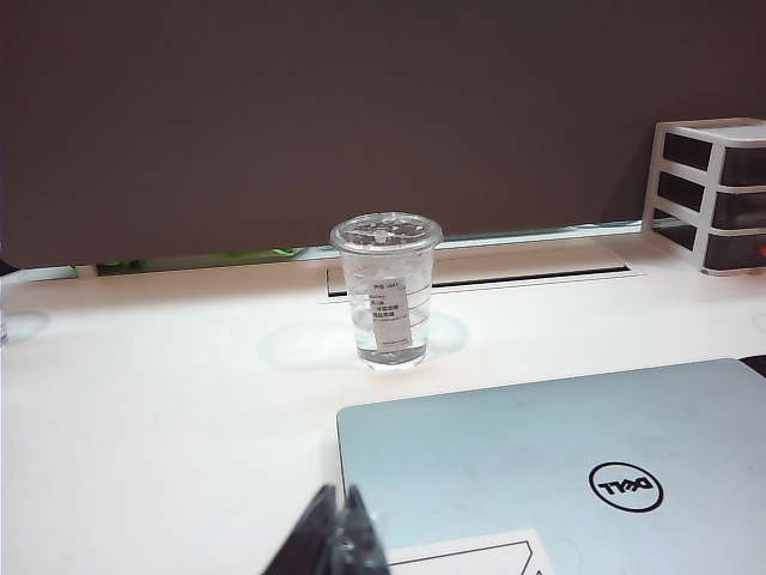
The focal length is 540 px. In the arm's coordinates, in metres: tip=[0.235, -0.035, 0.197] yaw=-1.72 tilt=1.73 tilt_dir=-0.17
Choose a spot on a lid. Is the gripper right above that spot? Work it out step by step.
Lid: at (563, 468)
Spot straight below the gripper: below the image
Gap right in the image ~ 0.102 m
Gap up in the image ~ 0.196 m
Image right, in the arm's axes = (cos(yaw), sin(yaw)) = (cos(-1.72), sin(-1.72)) = (-0.149, -0.989)
Image up, in the arm's axes = (-sin(yaw), cos(yaw)) = (0.989, -0.149)
Move = gap right * image right + gap up * image up = 0.102 * (-0.149, -0.989) + 0.196 * (0.989, -0.149) = (0.179, -0.130) m
New position = tip + move = (0.235, -0.035) + (0.179, -0.130) = (0.414, -0.165) m
Length of the move = sqrt(0.179**2 + (-0.130)**2) = 0.221 m
Lined up (within 0.02 m)? 0.221 >= 0.02, so no
